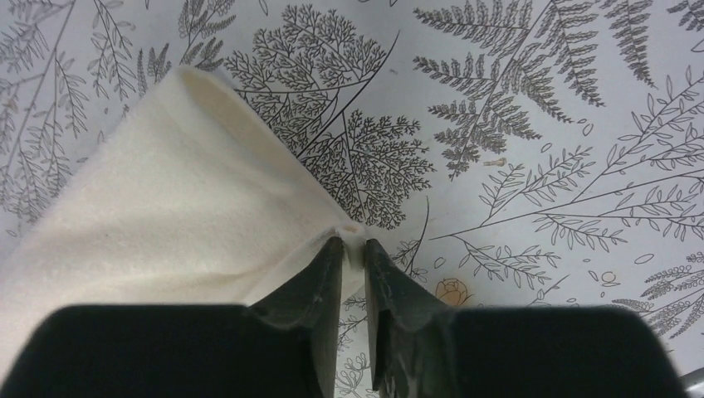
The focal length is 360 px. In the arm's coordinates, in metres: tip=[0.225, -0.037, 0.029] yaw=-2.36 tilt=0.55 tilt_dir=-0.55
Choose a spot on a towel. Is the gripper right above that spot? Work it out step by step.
Towel: pixel (192, 217)
Where the gripper would land: (362, 218)
Gap right in the picture ~ -0.083 m
Gap up in the picture ~ 0.000 m
Picture right, in the arm's axes = (cos(yaw), sin(yaw)) = (cos(-2.36), sin(-2.36)) = (-0.710, -0.704)
Picture up, in the arm's axes = (-sin(yaw), cos(yaw)) = (0.704, -0.710)
Move = gap right * picture right + gap up * picture up = -0.083 * (-0.710, -0.704) + 0.000 * (0.704, -0.710) = (0.059, 0.058) m
New position = tip + move = (0.225, -0.037) + (0.059, 0.058) = (0.284, 0.021) m
Length of the move = sqrt(0.059**2 + 0.058**2) = 0.083 m
Lined up (within 0.02 m)? 0.083 >= 0.02, so no
